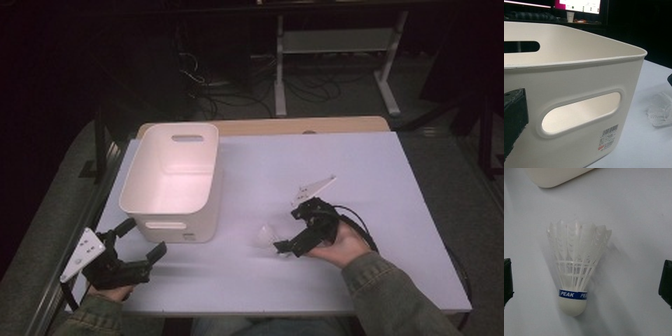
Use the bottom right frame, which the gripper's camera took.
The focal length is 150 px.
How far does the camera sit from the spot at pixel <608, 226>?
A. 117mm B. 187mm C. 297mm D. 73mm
B

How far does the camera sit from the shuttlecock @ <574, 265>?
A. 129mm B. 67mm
A

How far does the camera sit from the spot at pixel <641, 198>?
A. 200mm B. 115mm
A

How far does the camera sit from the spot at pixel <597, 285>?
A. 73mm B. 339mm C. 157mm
C

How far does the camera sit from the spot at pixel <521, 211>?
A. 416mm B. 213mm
B

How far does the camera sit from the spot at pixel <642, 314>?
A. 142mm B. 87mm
A

